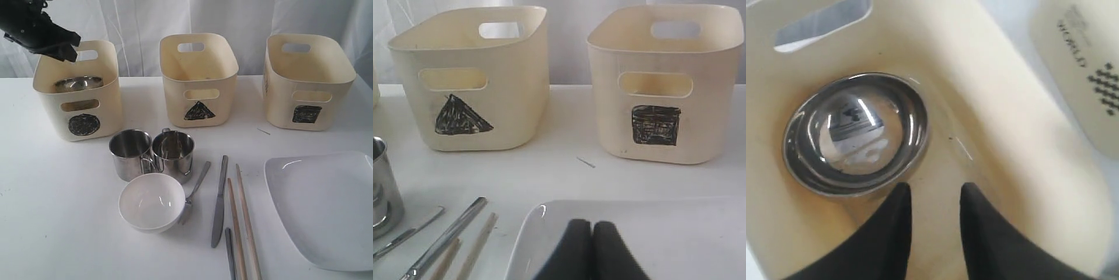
[request] I need to know whether the plate at pixel (699, 263) is less than 530 mm from the hand's fingertips. Answer in JSON.
[reply] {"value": true}
